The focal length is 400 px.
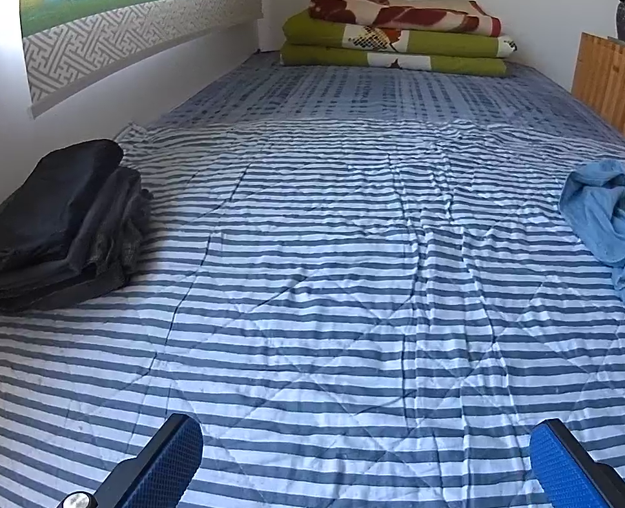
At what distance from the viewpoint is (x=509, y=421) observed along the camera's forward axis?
29.9 cm

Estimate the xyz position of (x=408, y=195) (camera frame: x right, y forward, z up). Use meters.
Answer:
(0.147, 0.606, 0.093)

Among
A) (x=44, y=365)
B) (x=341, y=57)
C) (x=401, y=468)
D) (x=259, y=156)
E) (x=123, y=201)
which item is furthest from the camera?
(x=341, y=57)

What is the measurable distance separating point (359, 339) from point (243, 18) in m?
1.644

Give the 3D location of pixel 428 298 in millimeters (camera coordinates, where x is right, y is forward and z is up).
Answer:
(129, 429, -49)

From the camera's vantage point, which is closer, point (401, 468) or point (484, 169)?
point (401, 468)

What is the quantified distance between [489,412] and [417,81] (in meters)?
1.207

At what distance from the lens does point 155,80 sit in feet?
3.392

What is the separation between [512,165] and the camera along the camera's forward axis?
69.4 centimetres

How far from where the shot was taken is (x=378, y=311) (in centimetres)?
42.3

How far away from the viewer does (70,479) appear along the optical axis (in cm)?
28.2

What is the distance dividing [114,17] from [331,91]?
26.61 inches

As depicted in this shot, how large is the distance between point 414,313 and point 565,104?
3.937 feet

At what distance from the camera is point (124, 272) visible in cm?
49.0

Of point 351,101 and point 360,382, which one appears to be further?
point 351,101

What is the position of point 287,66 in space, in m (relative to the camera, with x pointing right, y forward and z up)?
(-0.122, 1.523, 0.776)

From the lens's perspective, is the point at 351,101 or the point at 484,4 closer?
the point at 351,101

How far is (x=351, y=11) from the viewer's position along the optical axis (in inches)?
52.84

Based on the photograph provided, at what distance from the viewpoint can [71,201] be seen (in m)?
0.466

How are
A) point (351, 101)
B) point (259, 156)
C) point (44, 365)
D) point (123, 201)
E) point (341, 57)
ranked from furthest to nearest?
1. point (341, 57)
2. point (351, 101)
3. point (259, 156)
4. point (123, 201)
5. point (44, 365)

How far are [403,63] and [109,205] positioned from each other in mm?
1280

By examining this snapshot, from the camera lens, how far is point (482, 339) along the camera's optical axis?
37.6cm

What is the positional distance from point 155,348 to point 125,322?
65 mm
